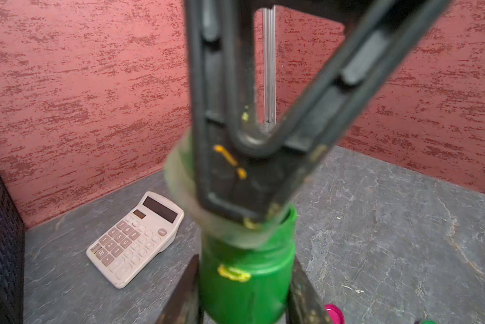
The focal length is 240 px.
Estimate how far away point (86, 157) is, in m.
0.557
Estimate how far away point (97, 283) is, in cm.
37.1
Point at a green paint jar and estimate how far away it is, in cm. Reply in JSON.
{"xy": [243, 277], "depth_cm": 6.5}
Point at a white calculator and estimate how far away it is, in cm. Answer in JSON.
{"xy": [143, 233], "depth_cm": 42.7}
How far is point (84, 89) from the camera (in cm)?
52.3
